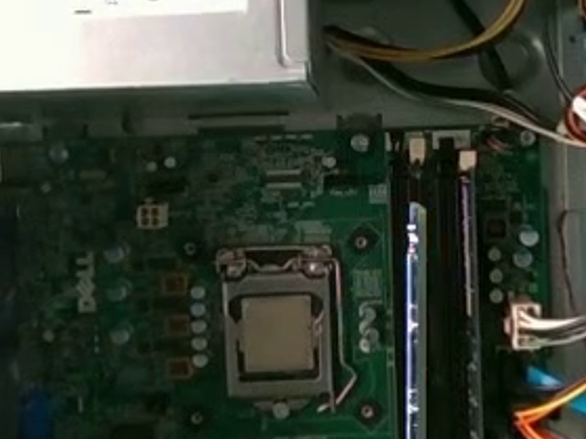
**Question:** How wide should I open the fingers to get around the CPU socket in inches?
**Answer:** 1.9 inches.

